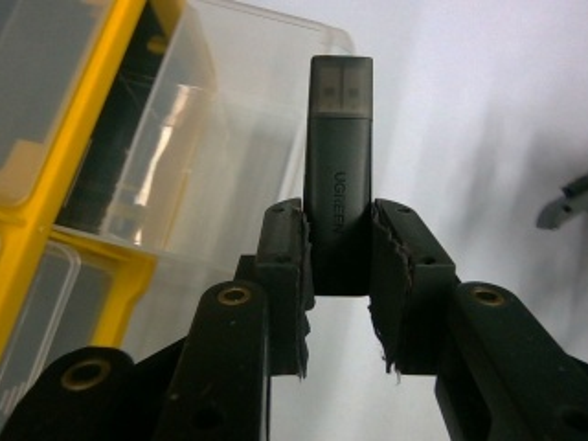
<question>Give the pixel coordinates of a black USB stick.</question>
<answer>[337, 146]</answer>
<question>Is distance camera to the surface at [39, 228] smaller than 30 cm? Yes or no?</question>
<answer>Yes.</answer>
